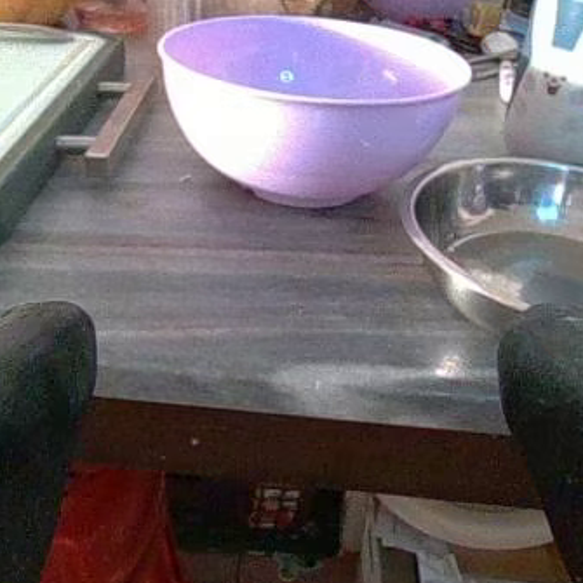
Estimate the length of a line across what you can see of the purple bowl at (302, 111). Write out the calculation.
True span: about 12.1 cm
Edges: (167, 98), (448, 126)
Apparent span = sqrt((448 - 167)^2 + (126 - 98)^2) = 282 px
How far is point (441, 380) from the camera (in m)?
0.233
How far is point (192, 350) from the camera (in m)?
0.236
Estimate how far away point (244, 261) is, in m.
0.285
